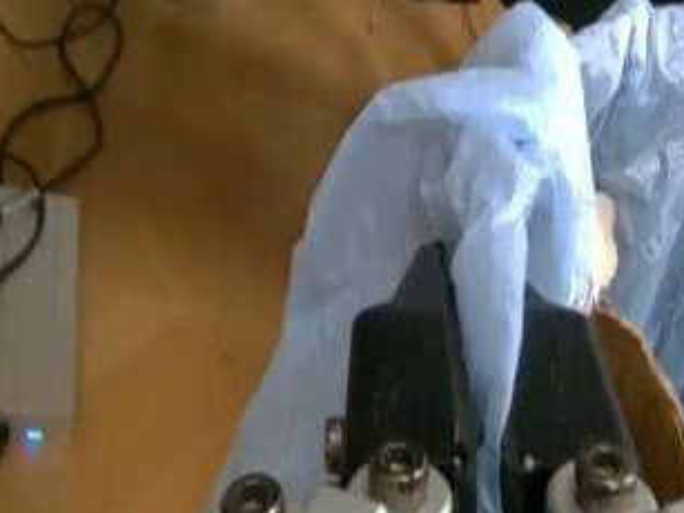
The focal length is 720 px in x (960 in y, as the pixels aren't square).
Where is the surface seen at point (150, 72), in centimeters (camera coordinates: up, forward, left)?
(22.8, 123.2, 31.3)

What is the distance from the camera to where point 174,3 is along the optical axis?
1340mm

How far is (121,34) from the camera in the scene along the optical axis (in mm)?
1243

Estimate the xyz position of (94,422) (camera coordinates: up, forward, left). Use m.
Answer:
(-0.155, 0.910, 0.302)

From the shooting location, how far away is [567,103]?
4.94 inches

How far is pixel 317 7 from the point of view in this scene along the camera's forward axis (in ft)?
4.996

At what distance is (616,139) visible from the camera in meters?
0.171

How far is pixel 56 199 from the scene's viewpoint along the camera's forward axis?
3.234ft

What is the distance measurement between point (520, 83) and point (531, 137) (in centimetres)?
1.1

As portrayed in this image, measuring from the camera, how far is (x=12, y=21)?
116.1 centimetres

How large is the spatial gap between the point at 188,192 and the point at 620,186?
1.020 m

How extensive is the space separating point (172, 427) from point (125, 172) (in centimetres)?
32.5

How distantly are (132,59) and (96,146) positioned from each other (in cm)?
16.8

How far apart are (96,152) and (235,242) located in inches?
8.84

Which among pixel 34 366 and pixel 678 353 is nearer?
pixel 678 353

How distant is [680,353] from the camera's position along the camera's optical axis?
0.644 ft

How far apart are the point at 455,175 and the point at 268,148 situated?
45.69 inches

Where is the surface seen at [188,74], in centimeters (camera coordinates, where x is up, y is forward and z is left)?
(23.3, 127.1, 25.9)

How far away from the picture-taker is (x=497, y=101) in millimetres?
120
